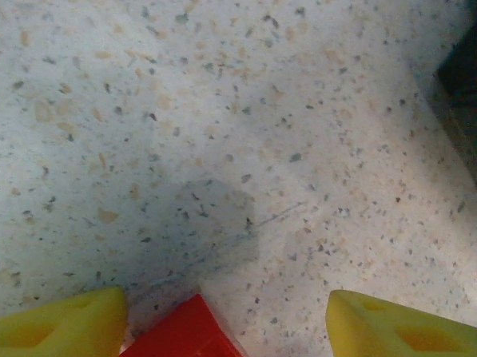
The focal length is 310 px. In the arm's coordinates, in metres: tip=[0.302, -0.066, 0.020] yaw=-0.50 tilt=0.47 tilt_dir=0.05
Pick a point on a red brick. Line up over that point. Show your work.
Red brick: at (180, 347)
Spot straight below the gripper: (211, 286)
Offset right in the image ≈ -0.015 m
Offset up in the image ≈ -0.008 m
Image right, in the arm's axes = (cos(yaw), sin(yaw)) = (cos(-0.50), sin(-0.50)) = (0.878, -0.479)
Image up, in the arm's axes = (-sin(yaw), cos(yaw)) = (0.479, 0.878)
Move = offset right * image right + offset up * image up = -0.015 * (0.878, -0.479) + (-0.008) * (0.479, 0.878) = (-0.017, 0.000) m
Goal = tip + move = (0.302, -0.066) + (-0.017, 0.000) = (0.285, -0.066) m
Length of the move = sqrt((-0.017)^2 + 0.000^2) = 0.017 m
Lined up before moving (within 0.02 m)? 0.017 < 0.02, so yes
